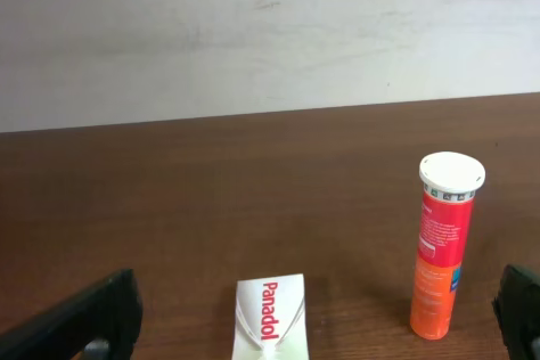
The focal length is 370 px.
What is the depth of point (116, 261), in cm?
34.4
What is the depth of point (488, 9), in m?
0.565
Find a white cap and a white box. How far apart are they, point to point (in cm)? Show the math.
White cap: pixel (451, 171), depth ≈ 20.0 cm
White box: pixel (269, 297), depth ≈ 26.2 cm
Gap across the image ≈ 14.2 cm
Depth gap = 26.2 − 20.0 = 6.2 cm
Distance = √(gap across the image² + depth gap²) = √(14.2² + 6.2²) = 15.5 cm
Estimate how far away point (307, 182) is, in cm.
43.9
